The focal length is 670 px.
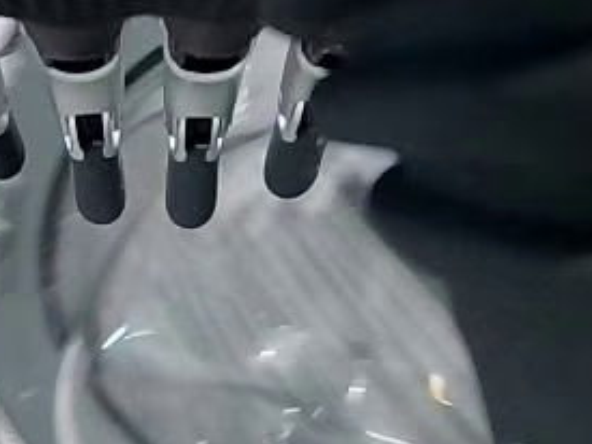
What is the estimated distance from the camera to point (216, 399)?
8.14 inches

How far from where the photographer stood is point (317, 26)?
0.062 meters

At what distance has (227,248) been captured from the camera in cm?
19.8

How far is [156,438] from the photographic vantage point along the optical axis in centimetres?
20.0

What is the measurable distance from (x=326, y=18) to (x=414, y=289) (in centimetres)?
15.6

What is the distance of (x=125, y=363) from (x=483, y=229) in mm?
158

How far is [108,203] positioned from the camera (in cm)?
16.3

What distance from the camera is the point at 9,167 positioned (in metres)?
0.146

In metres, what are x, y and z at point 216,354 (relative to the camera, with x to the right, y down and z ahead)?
(-0.025, 0.041, 0.206)

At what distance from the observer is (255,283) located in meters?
0.203

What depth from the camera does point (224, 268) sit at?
0.656 feet

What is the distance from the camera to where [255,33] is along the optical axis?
0.111m

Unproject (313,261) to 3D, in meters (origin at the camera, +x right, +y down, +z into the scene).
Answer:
(0.004, 0.012, 0.203)

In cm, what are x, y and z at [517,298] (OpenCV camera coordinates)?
(1.8, 0.7, 6.2)

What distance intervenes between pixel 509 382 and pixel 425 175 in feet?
0.071

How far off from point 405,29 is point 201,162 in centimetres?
10.5
